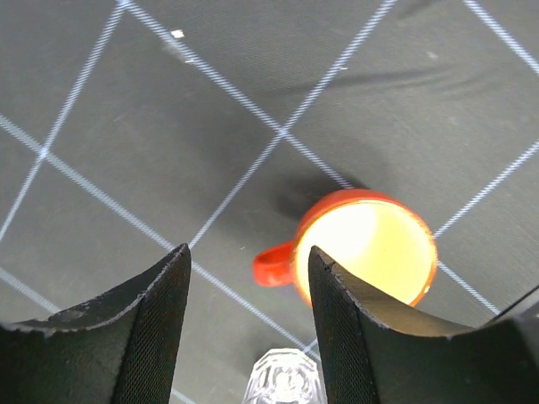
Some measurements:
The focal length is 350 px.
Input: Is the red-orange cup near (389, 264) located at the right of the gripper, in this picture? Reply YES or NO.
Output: YES
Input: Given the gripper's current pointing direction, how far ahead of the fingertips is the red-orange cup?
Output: Around 1.0 centimetres forward.
